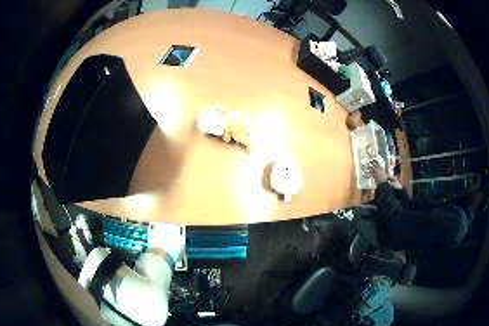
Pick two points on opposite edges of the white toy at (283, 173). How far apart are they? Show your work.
Actual size ≈ 12.5 cm
Edge pixels: (273, 163), (298, 189)
Size in pixels = √((298 - 273)² + (189 - 163)²) = 36 px
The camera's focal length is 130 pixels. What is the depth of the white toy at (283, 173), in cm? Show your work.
Distance from the camera = focal length · actual size / size in pixels = 130 · 12.5 / 36 = 45.1 cm
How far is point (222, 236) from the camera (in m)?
0.451
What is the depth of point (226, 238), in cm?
45.5
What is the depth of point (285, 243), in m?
1.355
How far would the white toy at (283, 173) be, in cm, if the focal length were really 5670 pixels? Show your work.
Distance from the camera = focal length · actual size / size in pixels = 5670 · 12.5 / 36 = 1968.8 cm
